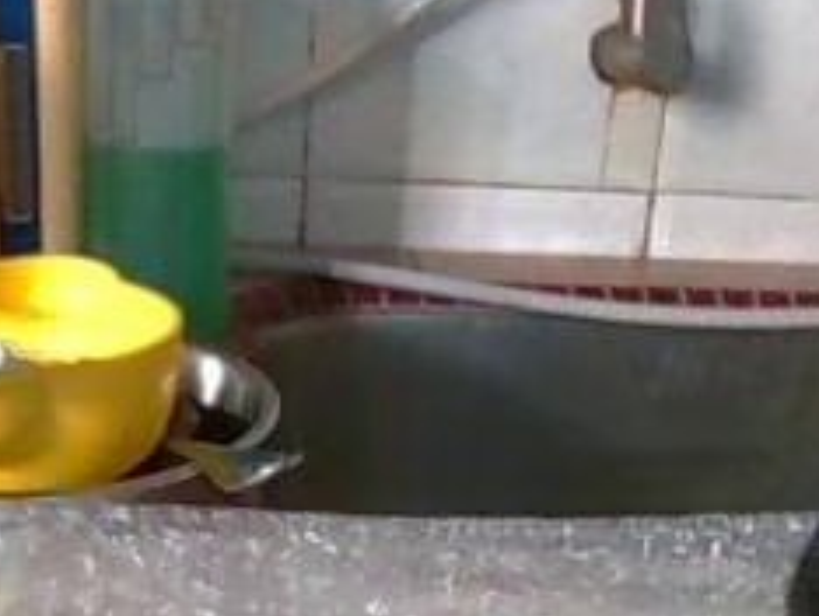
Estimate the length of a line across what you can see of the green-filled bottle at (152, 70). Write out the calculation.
Real size ≈ 5.7 cm
Edges: (90, 70), (234, 72)
Size in the image = √((234 − 90)² + (72 − 70)²) = 144 px
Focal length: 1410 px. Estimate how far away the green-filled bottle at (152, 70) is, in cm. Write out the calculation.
Distance from the camera = focal length × real size ÷ size in the image = 1410 × 5.7 ÷ 144 = 55.8 cm
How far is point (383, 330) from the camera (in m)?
0.691
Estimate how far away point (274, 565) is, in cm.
35.8
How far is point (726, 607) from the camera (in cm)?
34.6
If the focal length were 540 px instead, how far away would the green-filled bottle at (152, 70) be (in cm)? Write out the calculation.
Distance from the camera = focal length × real size ÷ size in the image = 540 × 5.7 ÷ 144 = 21.4 cm
